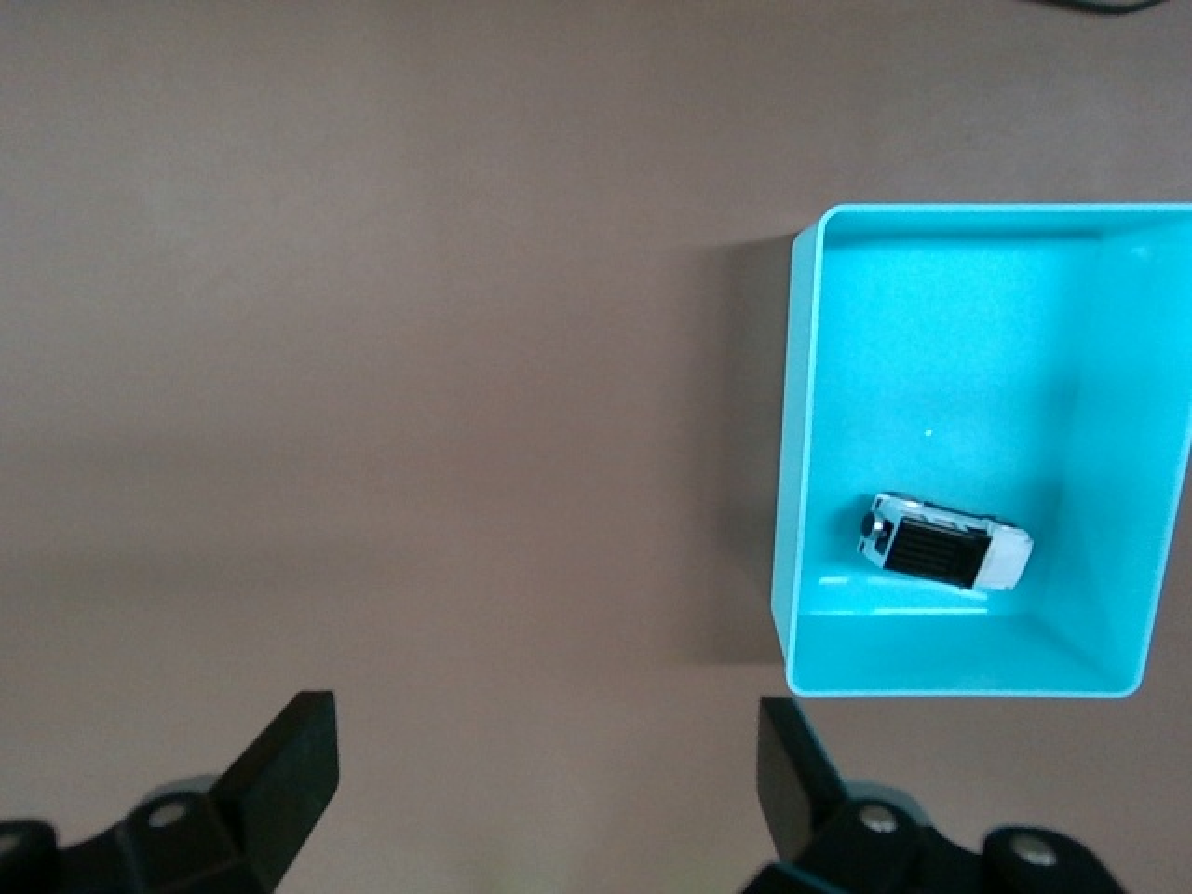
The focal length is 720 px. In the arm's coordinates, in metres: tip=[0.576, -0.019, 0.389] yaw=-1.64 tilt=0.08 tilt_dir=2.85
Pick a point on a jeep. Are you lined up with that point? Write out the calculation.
Jeep: pixel (945, 541)
Going straight down, the gripper lands at: (590, 425)
Gap right in the picture: about 0.254 m
Gap up in the picture: about -0.079 m
Picture right, in the arm's axes = (cos(yaw), sin(yaw)) = (cos(-1.64), sin(-1.64)) = (-0.069, -0.998)
Picture up, in the arm's axes = (-sin(yaw), cos(yaw)) = (0.998, -0.069)
Move = gap right * picture right + gap up * picture up = 0.254 * (-0.069, -0.998) + (-0.079) * (0.998, -0.069) = (-0.096, -0.248) m
Goal = tip + move = (0.576, -0.019) + (-0.096, -0.248) = (0.480, -0.267) m
Distance to move = sqrt((-0.096)^2 + (-0.248)^2) = 0.266 m
Lined up (within 0.02 m)? 0.266 >= 0.02, so no
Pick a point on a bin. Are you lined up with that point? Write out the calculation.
Bin: pixel (801, 468)
Going straight down, the gripper lands at: (590, 425)
Gap right in the picture: about 0.135 m
Gap up in the picture: about -0.013 m
Picture right, in the arm's axes = (cos(yaw), sin(yaw)) = (cos(-1.64), sin(-1.64)) = (-0.069, -0.998)
Picture up, in the arm's axes = (-sin(yaw), cos(yaw)) = (0.998, -0.069)
Move = gap right * picture right + gap up * picture up = 0.135 * (-0.069, -0.998) + (-0.013) * (0.998, -0.069) = (-0.022, -0.134) m
Goal = tip + move = (0.576, -0.019) + (-0.022, -0.134) = (0.554, -0.153) m
Distance to move = sqrt((-0.022)^2 + (-0.134)^2) = 0.136 m
Lined up (within 0.02 m)? 0.136 >= 0.02, so no
